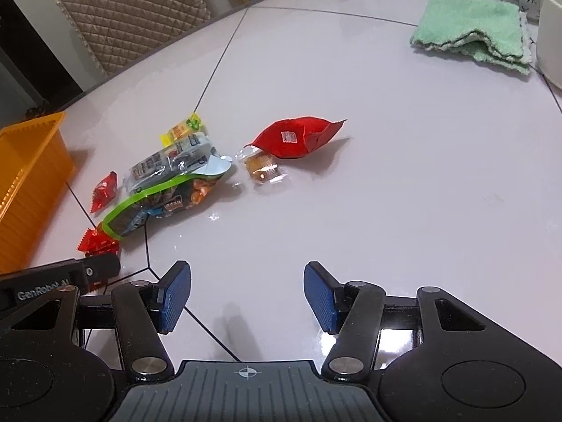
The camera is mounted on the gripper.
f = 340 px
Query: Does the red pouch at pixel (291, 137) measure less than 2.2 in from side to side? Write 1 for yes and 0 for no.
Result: 1
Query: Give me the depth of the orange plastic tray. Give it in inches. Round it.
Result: ~17 in.
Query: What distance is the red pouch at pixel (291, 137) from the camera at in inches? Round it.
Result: ~10 in.
